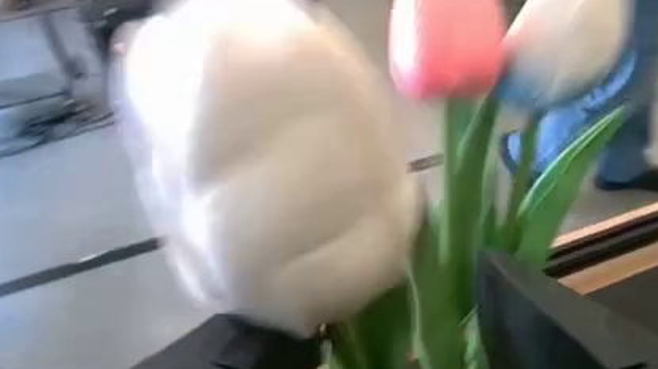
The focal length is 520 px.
[request] depth of the surface at (335, 319)
Report lengths in centimetres.
[reply] 8.5
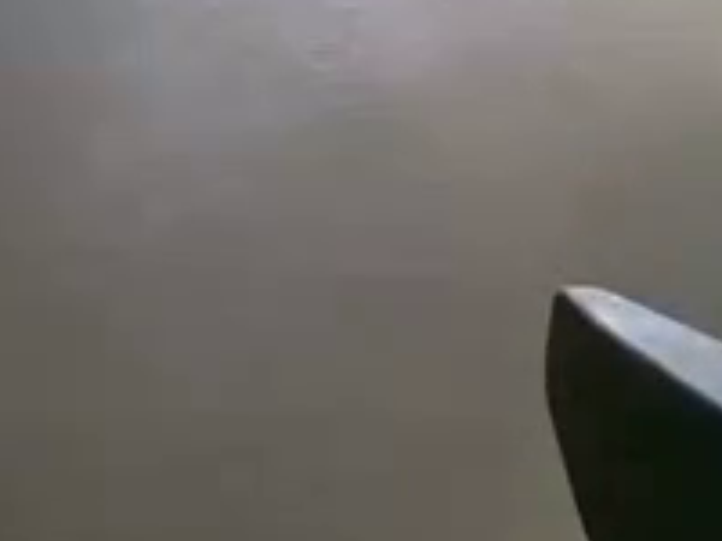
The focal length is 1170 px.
[request] depth of the surface at (489, 239)
Report lengths in centimetres.
[reply] 22.7
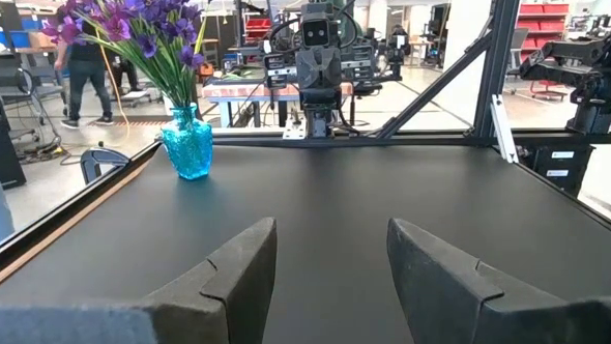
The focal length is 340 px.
[request] depth of the surface at (25, 336)
Report lengths in centimetres.
[reply] 3.4
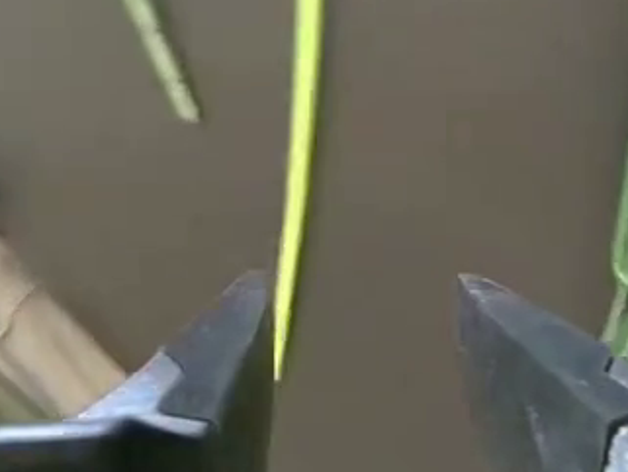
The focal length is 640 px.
[request] depth of the surface at (128, 110)
Report lengths in centimetres.
[reply] 30.0
